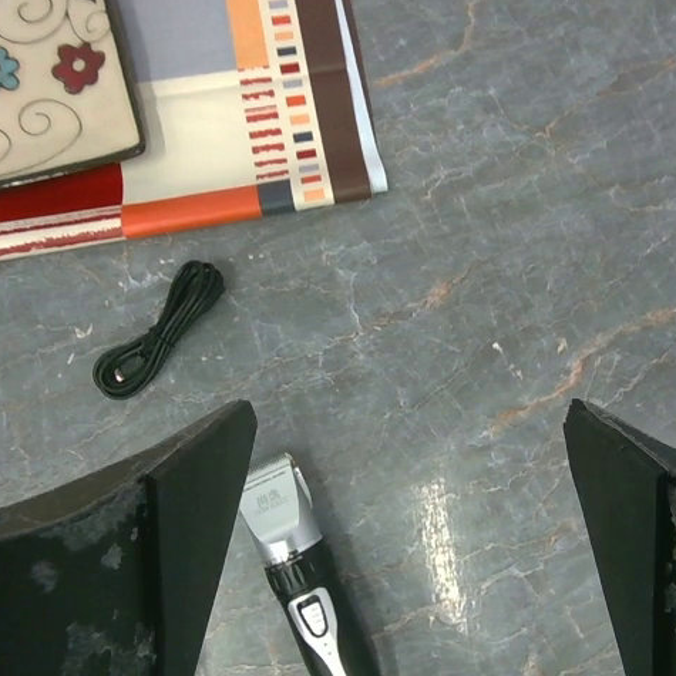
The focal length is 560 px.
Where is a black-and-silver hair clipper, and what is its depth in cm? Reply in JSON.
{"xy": [335, 643], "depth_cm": 32.0}
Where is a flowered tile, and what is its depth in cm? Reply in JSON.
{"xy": [50, 107], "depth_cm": 38.4}
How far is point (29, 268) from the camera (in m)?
0.377
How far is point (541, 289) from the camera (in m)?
0.407
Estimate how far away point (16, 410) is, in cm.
36.3
